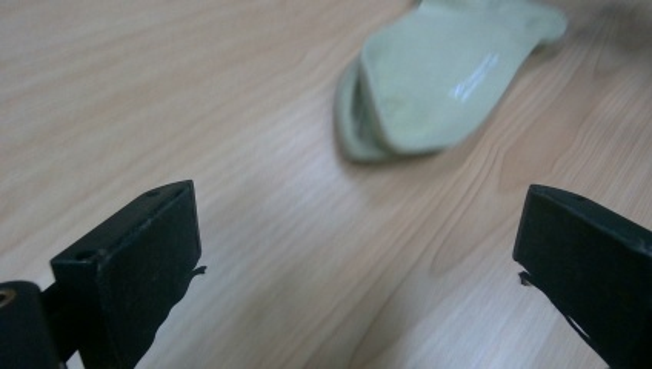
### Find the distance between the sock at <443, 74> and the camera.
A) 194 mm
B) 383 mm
A)

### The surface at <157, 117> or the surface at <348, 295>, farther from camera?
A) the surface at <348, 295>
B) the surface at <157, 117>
B)

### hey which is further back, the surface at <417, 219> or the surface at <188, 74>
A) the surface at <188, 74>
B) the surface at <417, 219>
A)

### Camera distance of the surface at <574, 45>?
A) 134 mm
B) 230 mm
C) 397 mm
B)

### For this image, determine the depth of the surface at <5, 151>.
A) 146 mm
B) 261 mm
A)

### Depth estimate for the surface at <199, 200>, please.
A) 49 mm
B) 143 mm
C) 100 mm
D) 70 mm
B)

